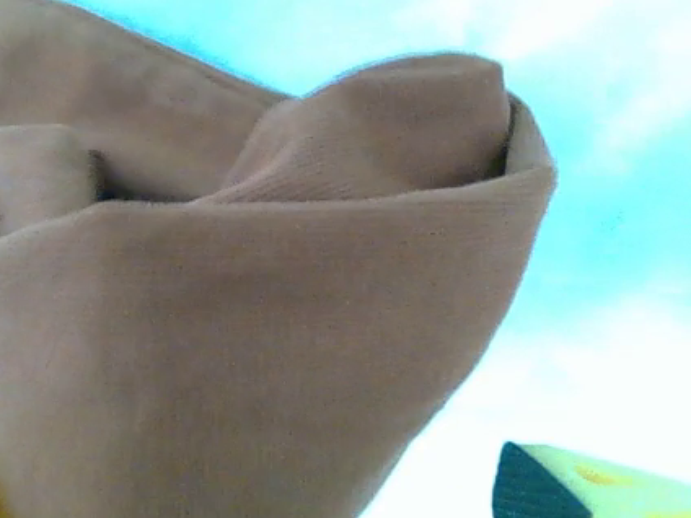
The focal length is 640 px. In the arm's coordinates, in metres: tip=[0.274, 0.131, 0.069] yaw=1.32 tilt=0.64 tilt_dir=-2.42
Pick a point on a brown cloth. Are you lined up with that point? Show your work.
Brown cloth: at (194, 292)
Going straight down, the gripper lands at: (258, 477)
Gap right in the image ≈ 0.001 m
Gap up in the image ≈ 0.030 m
Image right, in the arm's axes = (cos(yaw), sin(yaw)) = (cos(1.32), sin(1.32)) = (0.248, 0.969)
Image up, in the arm's axes = (-sin(yaw), cos(yaw)) = (-0.969, 0.248)
Move = gap right × image right + gap up × image up = 0.001 × (0.248, 0.969) + 0.030 × (-0.969, 0.248) = (-0.029, 0.008) m
New position = tip + move = (0.274, 0.131) + (-0.029, 0.008) = (0.245, 0.139) m
Distance to move = √((-0.029)² + 0.008²) = 0.030 m
Lined up (within 0.02 m)? 0.030 ≥ 0.02, so no
